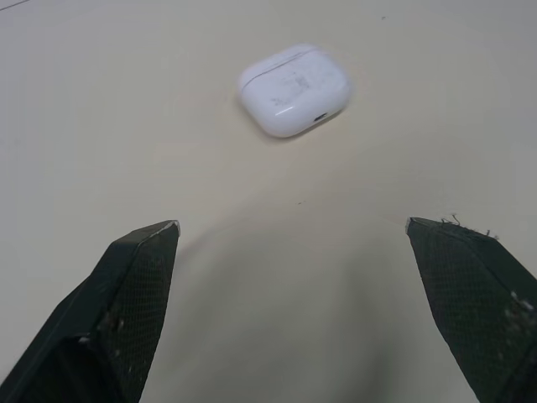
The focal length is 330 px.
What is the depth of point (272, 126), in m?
0.15
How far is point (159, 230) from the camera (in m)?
0.09
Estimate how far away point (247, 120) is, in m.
0.16
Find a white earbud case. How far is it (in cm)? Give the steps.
Location: (295, 88)
Endpoints: (250, 113), (338, 65)
Size in the image = √((338 - 250)² + (113 - 65)²) = 100 px
True size ≈ 4.9 cm
Depth = focal length × true size / size in the image = 330 × 4.9 / 100 = 16.2 cm
